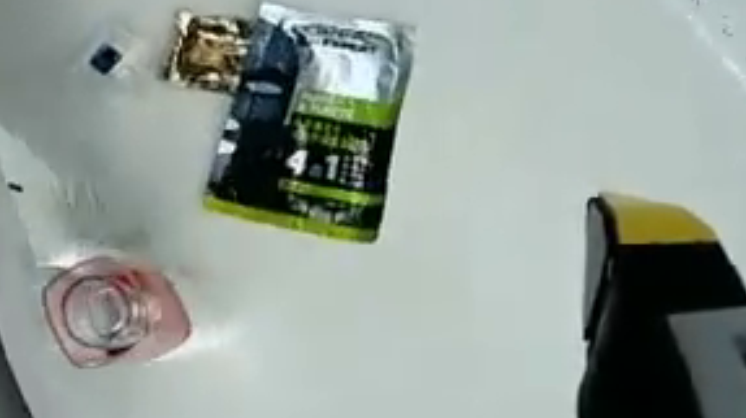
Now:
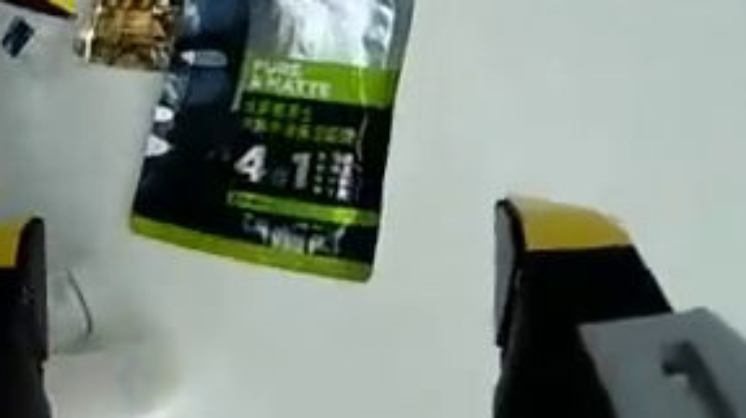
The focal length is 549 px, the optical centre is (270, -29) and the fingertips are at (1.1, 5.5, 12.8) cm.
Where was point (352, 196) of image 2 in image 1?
[366, 185]
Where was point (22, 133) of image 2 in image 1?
[110, 130]
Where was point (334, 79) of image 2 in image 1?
[356, 108]
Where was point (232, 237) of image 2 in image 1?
[279, 211]
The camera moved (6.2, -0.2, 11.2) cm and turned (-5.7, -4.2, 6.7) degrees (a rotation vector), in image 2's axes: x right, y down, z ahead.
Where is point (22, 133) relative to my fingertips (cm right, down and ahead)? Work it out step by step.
Same point in image 1: (110, 130)
Lens distortion: too large to triangulate
Depth by eye: about 27.4 cm
Right of the camera: about -13.9 cm
Down from the camera: about 9.0 cm
From the fingertips = (right, down, depth) - fingertips = (-13.9, 9.0, 27.4) - (1.1, 5.5, 12.8) = (-15.0, 3.5, 14.6) cm
If I closed now, would that point be between the fingertips? no
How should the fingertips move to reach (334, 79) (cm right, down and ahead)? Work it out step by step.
Same point in image 1: (356, 108)
Lens distortion: small
With the camera's turn undone = (356, 108) rotated by (5.7, 4.2, -6.7) degrees = (408, 40)
Disparity in x = 408 - 334 = 74 px
Pixels from centre = 408 - 270 = 138 px
Depth = (focal length * move right - pixels from centre * move ahead) / disparity = (549 * 6.2 - 138 * 11.2) / 74 = (3403.8 - 1545.6) / 74 = 1858.2 / 74 = 25.1 cm
Right of the camera = (x - centre x) * depth / focal length = (334 - 270) * 25.1 / 549 = 2.9 cm
Down from the camera = (y - centre y) * depth / focal length = (79 - (-29)) * 25.1 / 549 = 4.9 cm
From the fingertips = (right, down, depth) - fingertips = (2.9, 4.9, 25.1) - (1.1, 5.5, 12.8) = (1.8, -0.6, 12.3) cm
If I closed now, would that point be between the fingertips? no
